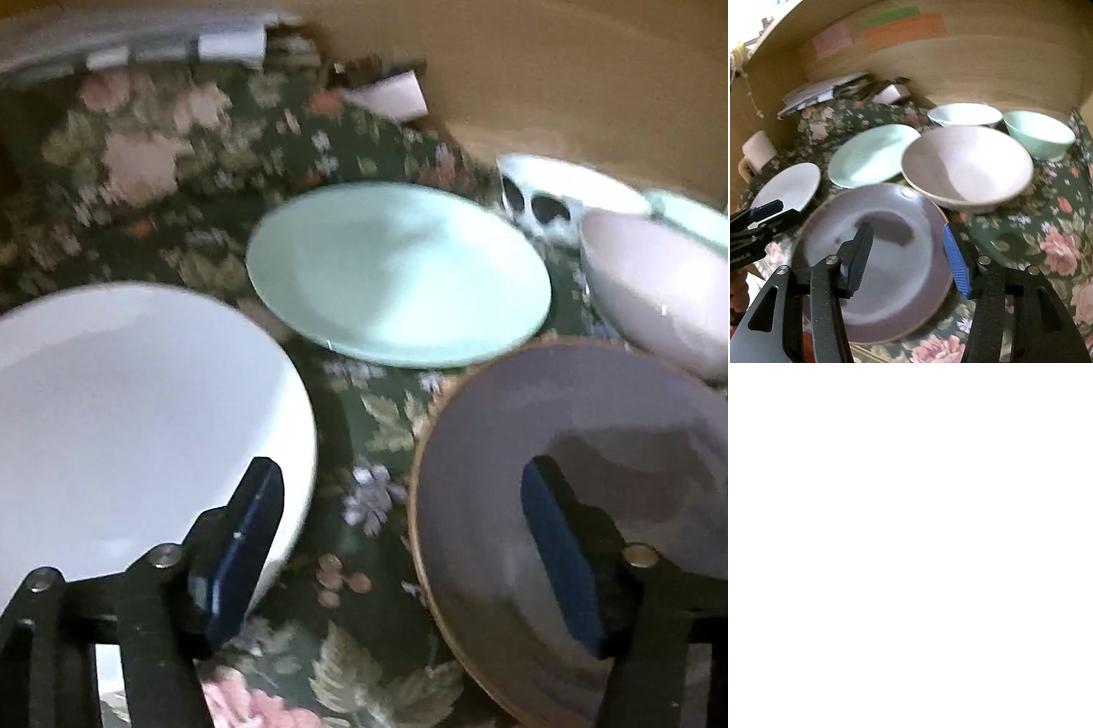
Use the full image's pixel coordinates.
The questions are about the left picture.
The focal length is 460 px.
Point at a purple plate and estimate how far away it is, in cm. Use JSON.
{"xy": [614, 463], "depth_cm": 18.5}
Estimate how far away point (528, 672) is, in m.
0.111
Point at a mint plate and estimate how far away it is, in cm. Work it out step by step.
Location: (396, 273)
Edges: (245, 254), (551, 295)
Span in the image = √((551 − 245)² + (295 − 254)²) = 309 px
Physical span ≈ 17.8 cm
Depth = focal length × physical span / span in the image = 460 × 17.8 / 309 = 26.5 cm
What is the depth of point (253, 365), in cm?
18.6
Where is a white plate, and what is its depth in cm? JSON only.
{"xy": [90, 432], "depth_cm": 16.0}
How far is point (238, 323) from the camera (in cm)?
19.9
